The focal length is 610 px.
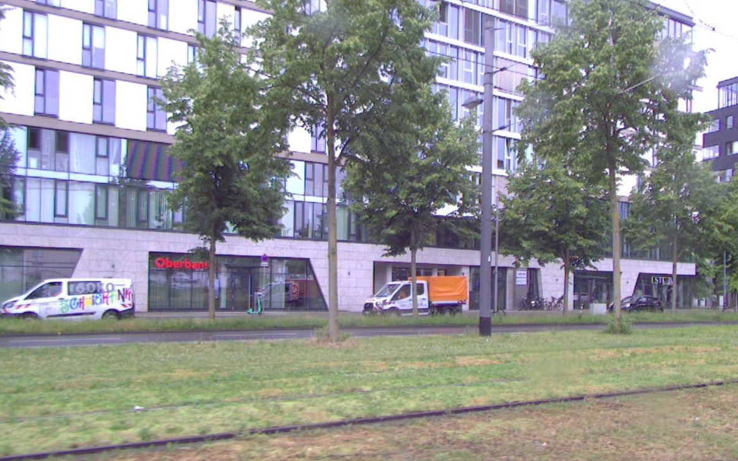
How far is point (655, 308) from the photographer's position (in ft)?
121

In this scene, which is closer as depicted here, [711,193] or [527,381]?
[527,381]

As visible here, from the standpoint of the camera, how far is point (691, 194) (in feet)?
123

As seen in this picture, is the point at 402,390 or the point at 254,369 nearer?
the point at 402,390

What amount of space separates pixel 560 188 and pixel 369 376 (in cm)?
2570

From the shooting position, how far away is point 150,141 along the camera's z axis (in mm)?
37346

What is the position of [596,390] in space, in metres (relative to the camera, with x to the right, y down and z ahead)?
(3.04, 2.06, 7.94)

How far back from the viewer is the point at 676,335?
659 inches

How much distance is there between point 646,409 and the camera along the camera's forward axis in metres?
6.83

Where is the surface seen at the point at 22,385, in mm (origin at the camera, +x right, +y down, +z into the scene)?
(-4394, 1895, 7763)

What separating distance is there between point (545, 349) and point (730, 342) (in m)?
5.84

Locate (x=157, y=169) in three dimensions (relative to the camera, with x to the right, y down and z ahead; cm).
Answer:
(-1260, -347, 3741)

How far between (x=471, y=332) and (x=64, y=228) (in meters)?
26.5

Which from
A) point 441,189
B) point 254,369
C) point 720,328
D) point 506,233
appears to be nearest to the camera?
point 254,369

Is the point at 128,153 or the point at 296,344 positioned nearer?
the point at 296,344

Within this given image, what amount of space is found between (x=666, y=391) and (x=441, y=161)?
20.7m

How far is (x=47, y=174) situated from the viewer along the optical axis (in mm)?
34697

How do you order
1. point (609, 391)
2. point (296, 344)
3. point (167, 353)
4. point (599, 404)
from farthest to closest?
point (296, 344) → point (167, 353) → point (609, 391) → point (599, 404)

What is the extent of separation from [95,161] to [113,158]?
99 centimetres

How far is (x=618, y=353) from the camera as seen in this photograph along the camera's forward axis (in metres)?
11.7

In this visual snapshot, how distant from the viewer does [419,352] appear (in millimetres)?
11865

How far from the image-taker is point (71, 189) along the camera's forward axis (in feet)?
117

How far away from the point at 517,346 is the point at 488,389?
6.03 metres
